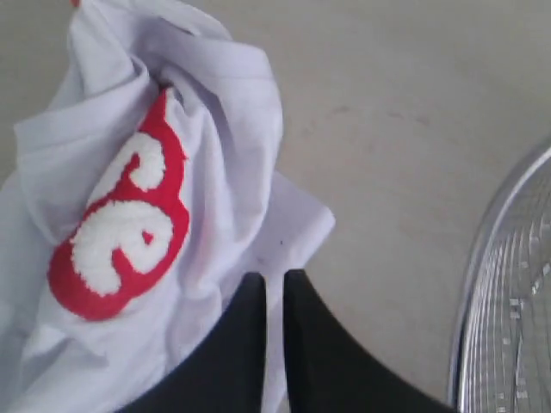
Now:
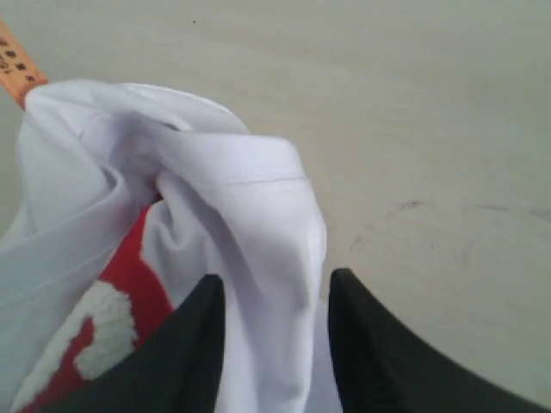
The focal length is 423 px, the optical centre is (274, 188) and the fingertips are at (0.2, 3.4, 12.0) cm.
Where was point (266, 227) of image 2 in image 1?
[247, 109]
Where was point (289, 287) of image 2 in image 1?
[259, 152]
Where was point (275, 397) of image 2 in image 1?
[244, 214]
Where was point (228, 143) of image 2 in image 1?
[226, 48]
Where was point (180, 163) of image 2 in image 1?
[189, 59]
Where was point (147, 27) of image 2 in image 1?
out of view
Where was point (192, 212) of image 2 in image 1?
[196, 95]
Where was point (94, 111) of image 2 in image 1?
[123, 13]
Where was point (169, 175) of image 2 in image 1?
[175, 68]
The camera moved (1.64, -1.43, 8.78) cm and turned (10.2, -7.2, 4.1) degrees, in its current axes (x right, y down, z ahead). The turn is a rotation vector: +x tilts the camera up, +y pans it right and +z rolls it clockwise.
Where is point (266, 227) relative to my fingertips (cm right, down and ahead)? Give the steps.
Same point in image 1: (247, 109)
Lens distortion: small
Without the rotation = (247, 109) rotated by (-10.2, 7.2, -4.1) degrees = (298, 185)
Parallax in y = 185 - 227 = -42 px
Pixels from centre = 185 - 188 = -3 px
Depth = (focal length * move down - pixels from centre * move ahead) / parallax = (423 * (-1.43) - (-3) * 8.78) / (-42) = (-604.89 - (-26.34)) / (-42) = -578.55 / (-42) = 13.8 cm
Right of the camera = (x - centre x) * depth / focal length = (266 - 274) * 13.8 / 423 = -0.3 cm
Down from the camera = (y - centre y) * depth / focal length = (227 - 188) * 13.8 / 423 = 1.3 cm
From the fingertips = (right, down, depth) - fingertips = (-0.3, 1.3, 13.8) - (0.2, 3.4, 12.0) = (-0.5, -2.1, 1.8) cm
Between the fingers? no
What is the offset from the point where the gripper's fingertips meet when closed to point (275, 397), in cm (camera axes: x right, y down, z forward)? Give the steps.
Same point in image 1: (244, 214)
Lens distortion: small
Without the rotation = (244, 214) rotated by (-10.2, 7.2, -4.1) degrees = (302, 291)
Parallax in y = 291 - 397 = -106 px
Pixels from centre = 291 - 188 = 103 px
Depth = (focal length * move down - pixels from centre * move ahead) / parallax = (423 * (-1.43) - 103 * 8.78) / (-106) = (-604.89 - 904.34) / (-106) = -1509.23 / (-106) = 14.2 cm
Right of the camera = (x - centre x) * depth / focal length = (275 - 274) * 14.2 / 423 = 0.0 cm
Down from the camera = (y - centre y) * depth / focal length = (397 - 188) * 14.2 / 423 = 7.0 cm
From the fingertips = (right, down, depth) - fingertips = (0.0, 7.0, 14.2) - (0.2, 3.4, 12.0) = (-0.2, 3.6, 2.2) cm
Between the fingers? no
